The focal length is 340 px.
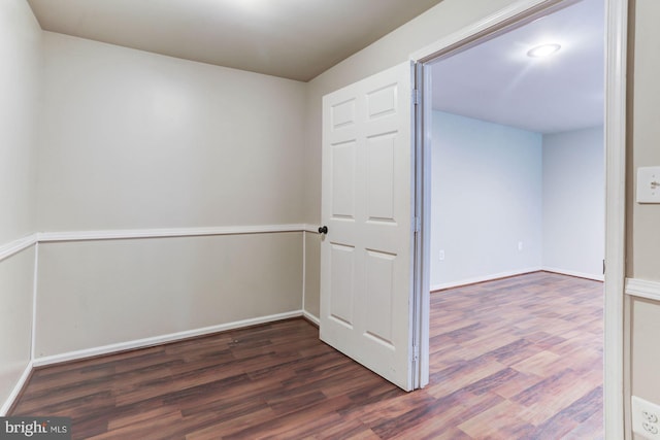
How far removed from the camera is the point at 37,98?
219cm

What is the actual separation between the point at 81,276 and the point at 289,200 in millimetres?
1730

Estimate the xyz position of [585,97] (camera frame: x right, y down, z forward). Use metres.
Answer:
(2.81, -1.35, 3.72)

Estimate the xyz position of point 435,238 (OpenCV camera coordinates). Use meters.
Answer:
(1.38, 0.24, 4.43)

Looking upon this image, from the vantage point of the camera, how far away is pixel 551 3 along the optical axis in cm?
144

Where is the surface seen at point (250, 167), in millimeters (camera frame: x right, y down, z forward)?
(-722, -475, 3059)

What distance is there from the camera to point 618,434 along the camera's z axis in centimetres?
124

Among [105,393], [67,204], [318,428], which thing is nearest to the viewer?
[318,428]

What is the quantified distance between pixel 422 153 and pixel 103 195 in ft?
7.46

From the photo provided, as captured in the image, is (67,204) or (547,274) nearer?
(67,204)

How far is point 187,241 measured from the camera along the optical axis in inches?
110

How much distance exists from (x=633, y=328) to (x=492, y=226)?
4.07 meters

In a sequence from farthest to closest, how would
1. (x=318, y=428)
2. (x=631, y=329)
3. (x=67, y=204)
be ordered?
(x=67, y=204), (x=318, y=428), (x=631, y=329)

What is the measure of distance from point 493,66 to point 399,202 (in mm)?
1745

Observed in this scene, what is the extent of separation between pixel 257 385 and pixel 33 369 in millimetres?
1527

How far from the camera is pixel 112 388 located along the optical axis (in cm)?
205

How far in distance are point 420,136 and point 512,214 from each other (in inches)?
156

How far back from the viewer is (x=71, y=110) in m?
2.37

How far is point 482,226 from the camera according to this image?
491cm

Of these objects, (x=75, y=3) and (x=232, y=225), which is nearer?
(x=75, y=3)

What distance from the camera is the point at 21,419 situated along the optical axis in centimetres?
172

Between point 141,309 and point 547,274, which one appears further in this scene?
point 547,274

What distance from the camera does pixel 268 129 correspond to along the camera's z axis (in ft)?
10.3
